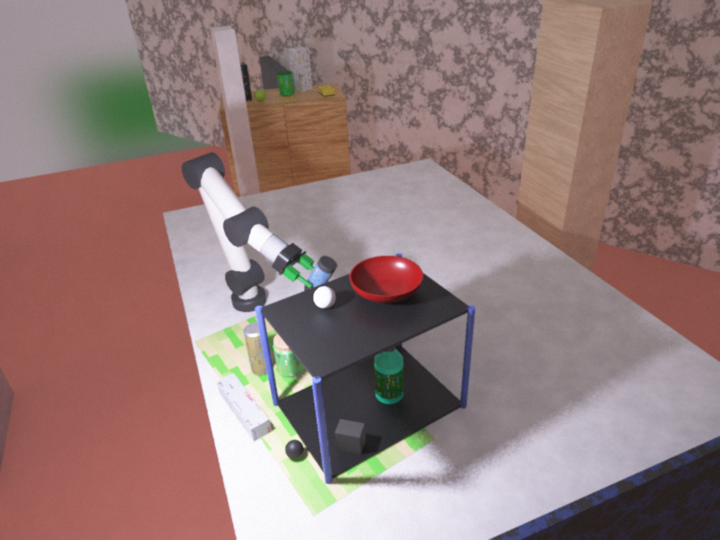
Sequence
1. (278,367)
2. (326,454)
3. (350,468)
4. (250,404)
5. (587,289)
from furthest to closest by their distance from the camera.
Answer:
1. (587,289)
2. (278,367)
3. (250,404)
4. (350,468)
5. (326,454)

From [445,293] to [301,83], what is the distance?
1971mm

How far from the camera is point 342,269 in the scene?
1.766 meters

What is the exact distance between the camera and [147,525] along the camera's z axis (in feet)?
6.709

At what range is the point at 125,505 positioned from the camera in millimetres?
2118

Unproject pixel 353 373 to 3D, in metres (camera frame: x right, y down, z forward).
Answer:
(-0.017, 0.256, 1.352)

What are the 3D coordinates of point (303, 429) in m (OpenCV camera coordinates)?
(-0.124, 0.354, 1.213)

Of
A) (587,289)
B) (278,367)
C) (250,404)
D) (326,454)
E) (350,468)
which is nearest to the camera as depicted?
(326,454)

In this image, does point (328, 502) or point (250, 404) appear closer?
point (328, 502)

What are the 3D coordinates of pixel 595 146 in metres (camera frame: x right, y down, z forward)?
(0.838, -0.441, 1.952)

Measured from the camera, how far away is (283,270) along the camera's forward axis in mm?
1310

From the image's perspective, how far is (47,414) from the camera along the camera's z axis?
253.2 cm

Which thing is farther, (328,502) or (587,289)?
(587,289)

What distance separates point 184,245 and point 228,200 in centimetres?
63.6

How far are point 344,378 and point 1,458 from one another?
184.6cm

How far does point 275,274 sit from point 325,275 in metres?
0.481

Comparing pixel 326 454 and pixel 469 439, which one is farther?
pixel 469 439

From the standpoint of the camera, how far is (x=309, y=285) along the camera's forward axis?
132.4cm

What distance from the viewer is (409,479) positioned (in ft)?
3.629

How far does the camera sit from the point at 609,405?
4.081 feet

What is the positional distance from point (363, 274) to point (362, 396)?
0.303 metres

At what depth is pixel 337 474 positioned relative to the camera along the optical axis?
3.666 ft

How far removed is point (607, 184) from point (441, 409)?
4.237 feet
